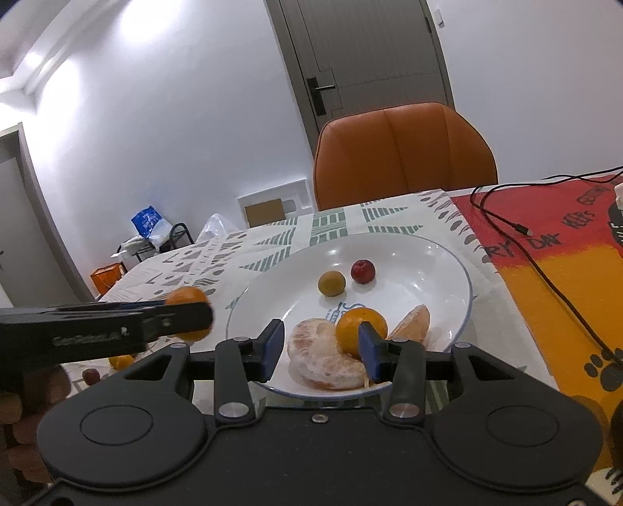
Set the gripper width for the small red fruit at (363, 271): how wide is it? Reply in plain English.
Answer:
Something like 2.5 cm.
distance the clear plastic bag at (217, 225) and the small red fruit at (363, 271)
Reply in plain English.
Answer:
Best guess: 158.7 cm.
